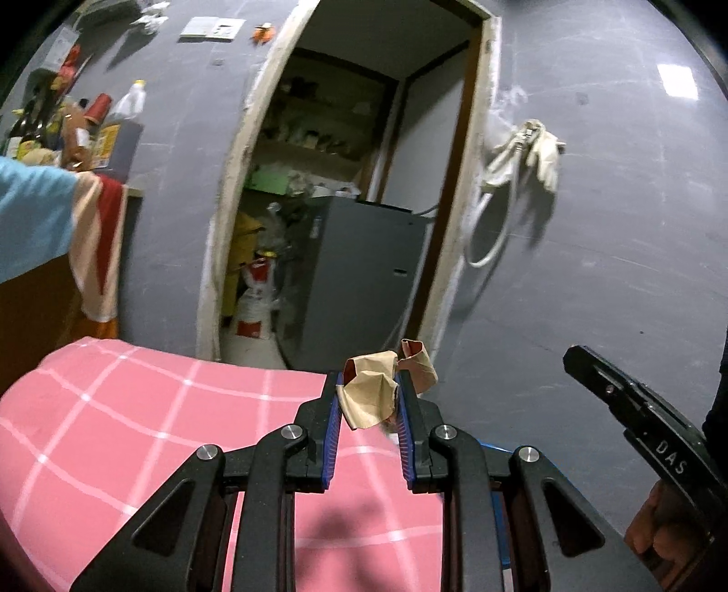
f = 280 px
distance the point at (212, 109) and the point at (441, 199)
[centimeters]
81.2 cm
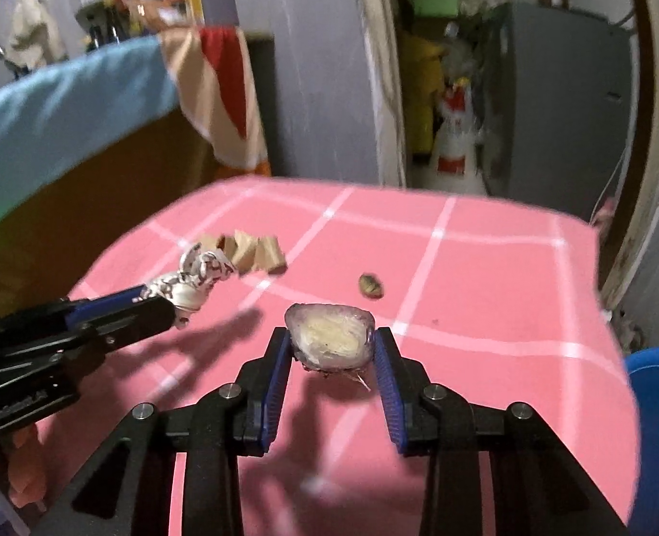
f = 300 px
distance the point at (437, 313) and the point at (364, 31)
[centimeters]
57.3 cm
